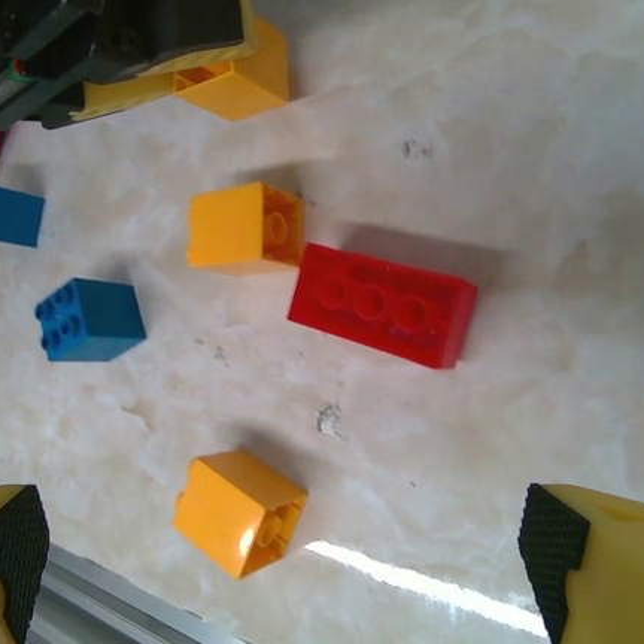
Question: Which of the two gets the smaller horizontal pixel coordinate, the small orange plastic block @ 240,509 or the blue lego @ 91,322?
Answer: the blue lego

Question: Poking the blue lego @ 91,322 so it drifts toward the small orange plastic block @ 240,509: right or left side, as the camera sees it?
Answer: left

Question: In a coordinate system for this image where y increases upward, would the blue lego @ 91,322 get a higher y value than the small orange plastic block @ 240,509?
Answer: yes

